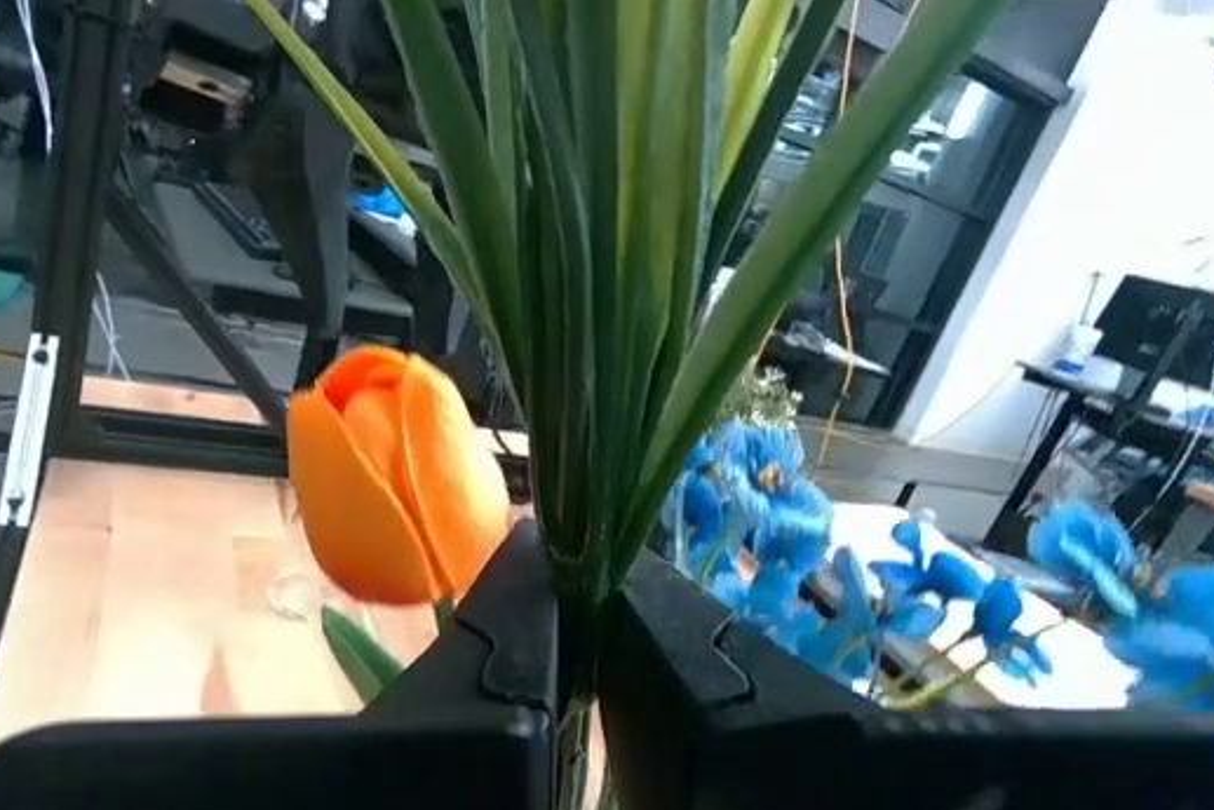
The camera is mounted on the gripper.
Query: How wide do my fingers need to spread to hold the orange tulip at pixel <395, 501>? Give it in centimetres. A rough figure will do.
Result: 3 centimetres
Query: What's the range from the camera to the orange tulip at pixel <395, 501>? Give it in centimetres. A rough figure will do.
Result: 12 centimetres
